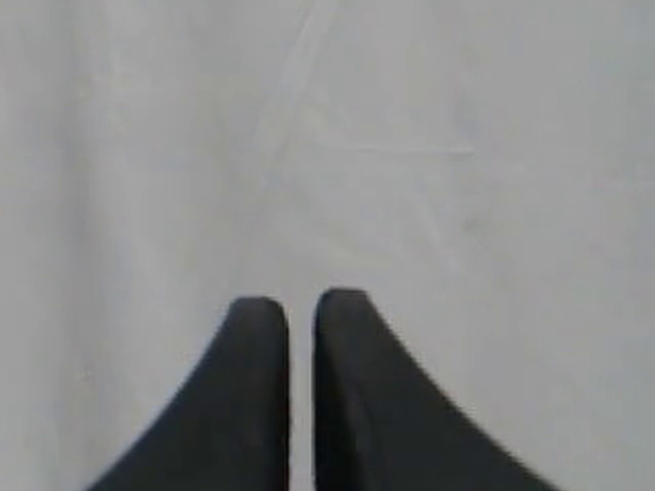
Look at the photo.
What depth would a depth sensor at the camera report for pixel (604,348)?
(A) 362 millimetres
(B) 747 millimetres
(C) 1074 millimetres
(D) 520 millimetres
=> (B)
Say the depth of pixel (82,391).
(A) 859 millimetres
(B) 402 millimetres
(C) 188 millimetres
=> (A)
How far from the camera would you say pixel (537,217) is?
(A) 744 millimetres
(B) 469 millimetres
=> (A)
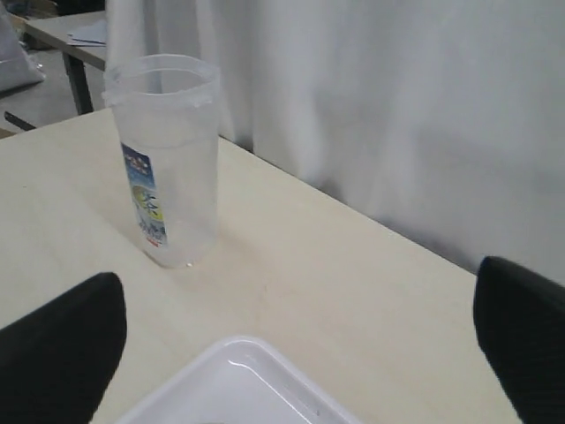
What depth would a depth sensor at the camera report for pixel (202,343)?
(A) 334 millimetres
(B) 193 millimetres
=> (A)
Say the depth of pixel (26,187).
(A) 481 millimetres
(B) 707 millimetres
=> (A)
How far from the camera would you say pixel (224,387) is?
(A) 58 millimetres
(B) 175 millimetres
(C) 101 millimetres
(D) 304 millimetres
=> (D)
